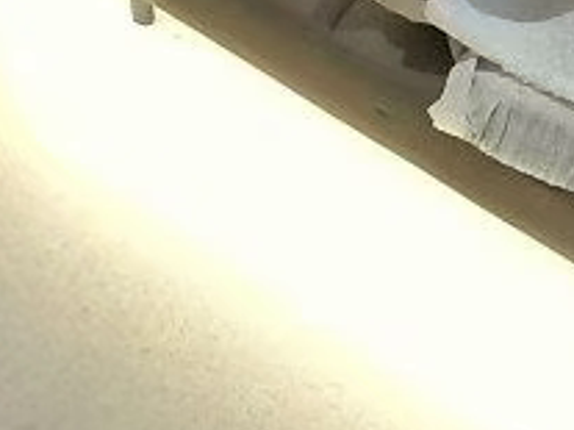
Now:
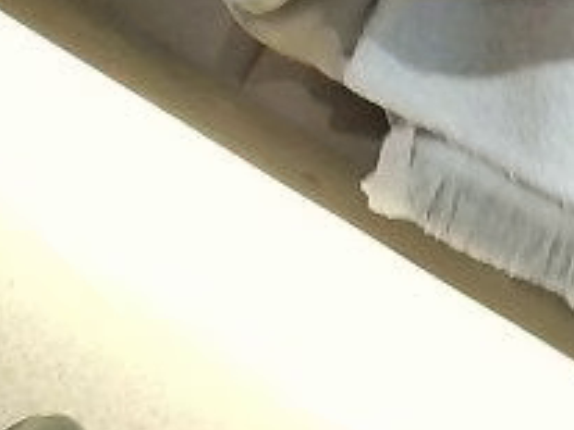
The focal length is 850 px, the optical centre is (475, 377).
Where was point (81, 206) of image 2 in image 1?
[167, 156]
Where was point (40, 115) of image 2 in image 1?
[135, 82]
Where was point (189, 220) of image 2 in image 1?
[261, 170]
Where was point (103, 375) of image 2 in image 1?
[182, 292]
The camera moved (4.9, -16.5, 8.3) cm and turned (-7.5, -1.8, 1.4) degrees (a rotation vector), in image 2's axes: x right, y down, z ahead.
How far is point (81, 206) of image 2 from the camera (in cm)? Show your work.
In image 1: (167, 156)
Lens distortion: small
With the camera's turn undone = (167, 156) rotated by (7.5, 1.8, -1.4) degrees = (177, 43)
Disparity in y = 43 - 206 = -163 px
Pixels from centre = 43 - 377 = -334 px
Depth = (focal length · move down - pixels from centre · move ahead) / disparity = (850 · (-16.5) - (-334) · 8.3) / (-163) = (-14025 - (-2772.2)) / (-163) = -11252.8 / (-163) = 69.0 cm
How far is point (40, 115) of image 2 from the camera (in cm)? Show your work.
In image 1: (135, 82)
Lens distortion: small
With the camera's turn undone = (135, 82) rotated by (7.5, 1.8, -1.4) degrees = (139, -36)
Disparity in y = -36 - 115 = -151 px
Pixels from centre = -36 - 377 = -413 px
Depth = (focal length · move down - pixels from centre · move ahead) / disparity = (850 · (-16.5) - (-413) · 8.3) / (-151) = (-14025 - (-3427.9)) / (-151) = -10597.1 / (-151) = 70.2 cm
